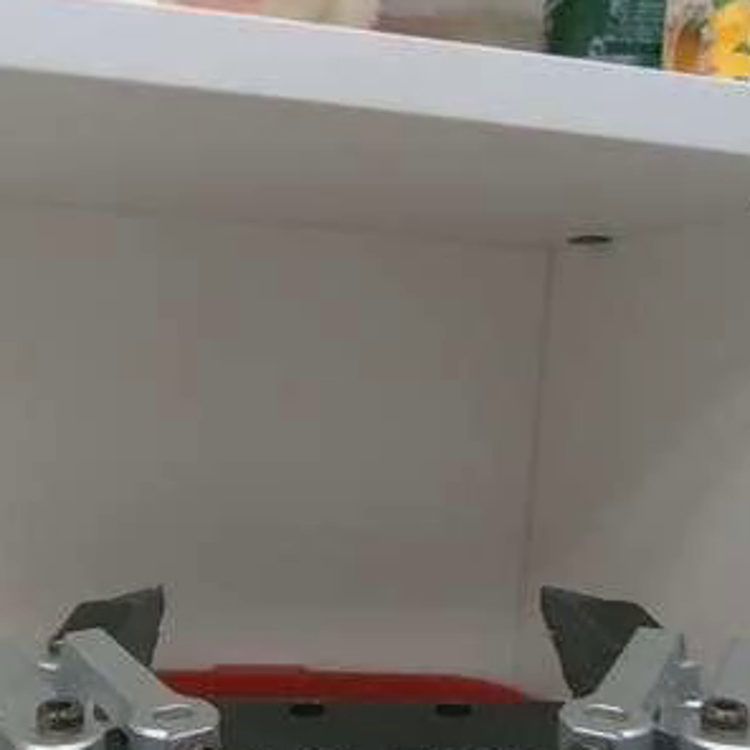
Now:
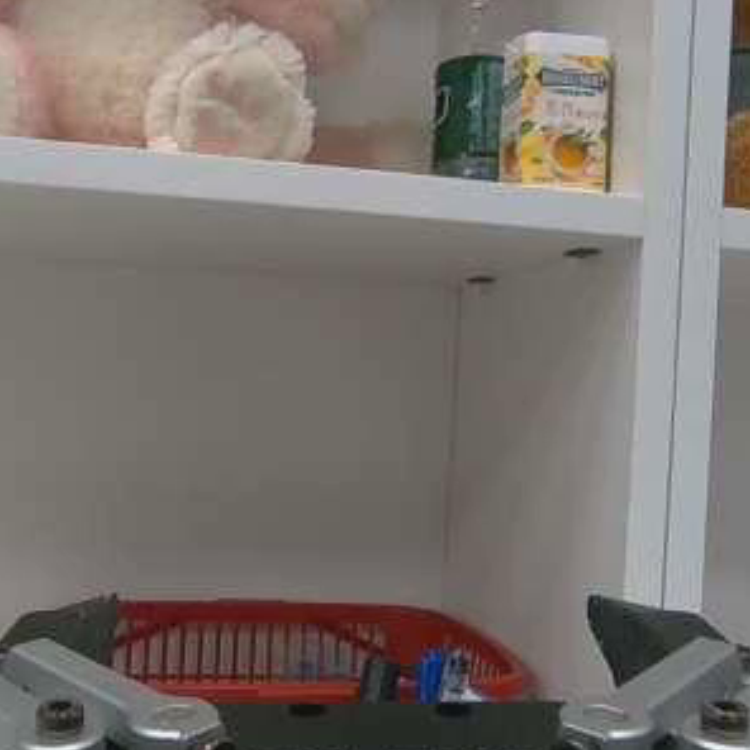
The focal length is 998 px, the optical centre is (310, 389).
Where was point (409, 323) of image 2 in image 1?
[481, 296]
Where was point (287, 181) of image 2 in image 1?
[347, 58]
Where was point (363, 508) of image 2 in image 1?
[414, 545]
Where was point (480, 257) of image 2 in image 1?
[619, 205]
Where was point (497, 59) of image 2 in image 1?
out of view
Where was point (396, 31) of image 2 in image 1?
out of view
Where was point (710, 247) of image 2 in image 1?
out of view
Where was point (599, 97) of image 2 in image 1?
out of view
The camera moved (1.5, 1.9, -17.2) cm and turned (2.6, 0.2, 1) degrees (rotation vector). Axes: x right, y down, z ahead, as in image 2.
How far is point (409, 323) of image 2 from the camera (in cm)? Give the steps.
Match in image 1: (481, 296)
Lens distortion: small
Corrected for the turn = (481, 296) rotated by (-2.6, -0.2, -1) degrees = (476, 339)
Parallax in x = 476 - 409 = 67 px
Pixels from centre = 476 - 310 = 166 px
Depth = (focal length * move right - pixels from centre * move ahead) / parallax = (998 * 1.5 - 166 * (-17.2)) / 67 = (1497 - (-2855.2)) / 67 = 4352.2 / 67 = 65.0 cm
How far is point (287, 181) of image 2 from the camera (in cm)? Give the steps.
Match in image 1: (347, 58)
Lens distortion: small
Corrected for the turn = (347, 58) rotated by (-2.6, -0.2, -1) degrees = (338, 107)
Parallax in y = 107 - 181 = -74 px
Pixels from centre = 107 - 389 = -282 px
Depth = (focal length * move down - pixels from centre * move ahead) / parallax = (998 * 1.9 - (-282) * (-17.2)) / (-74) = (1896.2 - 4850.4) / (-74) = -2954.2 / (-74) = 39.9 cm
